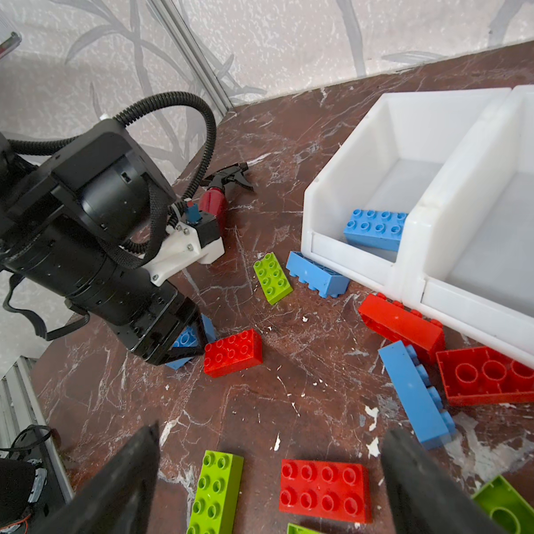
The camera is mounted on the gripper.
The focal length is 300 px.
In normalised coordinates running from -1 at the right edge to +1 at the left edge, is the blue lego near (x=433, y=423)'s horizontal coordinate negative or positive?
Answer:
negative
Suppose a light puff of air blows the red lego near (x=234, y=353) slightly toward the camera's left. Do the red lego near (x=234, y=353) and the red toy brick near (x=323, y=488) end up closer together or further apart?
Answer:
further apart
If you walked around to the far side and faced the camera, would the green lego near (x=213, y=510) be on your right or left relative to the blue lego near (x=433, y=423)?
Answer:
right
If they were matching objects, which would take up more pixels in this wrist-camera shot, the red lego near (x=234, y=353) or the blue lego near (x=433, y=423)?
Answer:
the blue lego
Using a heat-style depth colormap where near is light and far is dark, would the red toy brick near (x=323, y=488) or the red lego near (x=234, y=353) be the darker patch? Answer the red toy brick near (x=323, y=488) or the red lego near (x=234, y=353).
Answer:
the red lego
